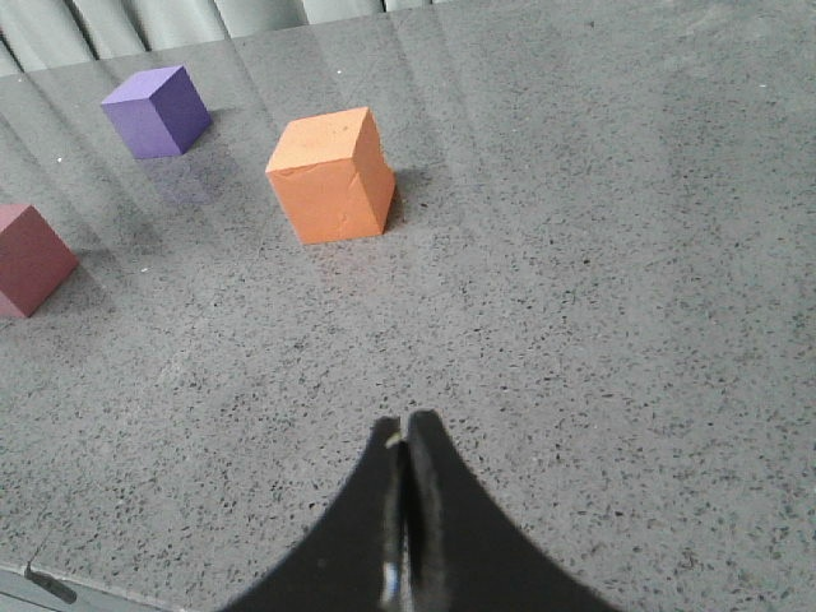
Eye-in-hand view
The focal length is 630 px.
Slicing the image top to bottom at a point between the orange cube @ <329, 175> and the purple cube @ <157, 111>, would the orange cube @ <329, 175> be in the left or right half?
Right.
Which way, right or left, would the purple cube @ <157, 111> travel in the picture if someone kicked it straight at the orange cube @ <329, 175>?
Right.
